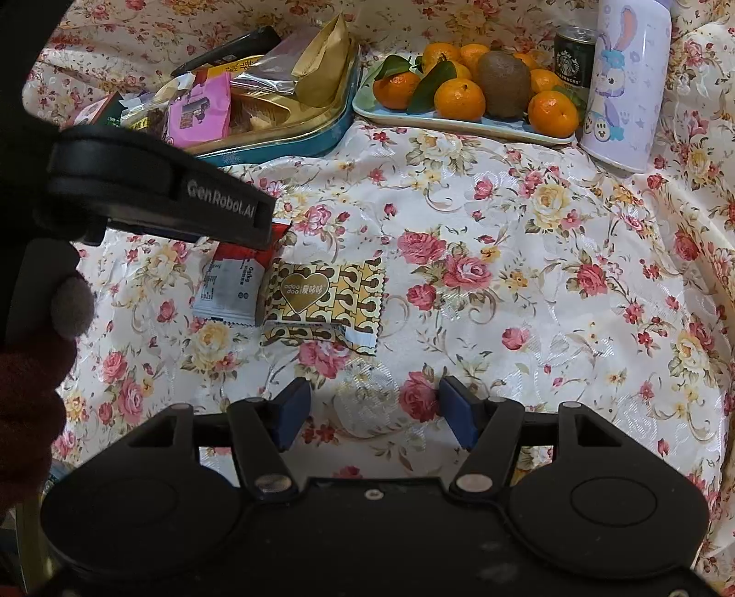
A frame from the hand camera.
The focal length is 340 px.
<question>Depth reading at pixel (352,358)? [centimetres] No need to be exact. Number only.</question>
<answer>18</answer>
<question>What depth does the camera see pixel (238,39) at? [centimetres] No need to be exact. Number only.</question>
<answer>27</answer>
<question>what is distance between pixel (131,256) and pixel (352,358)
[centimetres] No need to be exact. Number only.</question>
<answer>21</answer>
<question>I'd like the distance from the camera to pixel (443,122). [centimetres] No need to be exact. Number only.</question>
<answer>23</answer>
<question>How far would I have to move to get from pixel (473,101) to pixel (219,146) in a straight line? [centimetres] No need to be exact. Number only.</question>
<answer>20</answer>
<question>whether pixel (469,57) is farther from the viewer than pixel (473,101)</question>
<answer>Yep</answer>
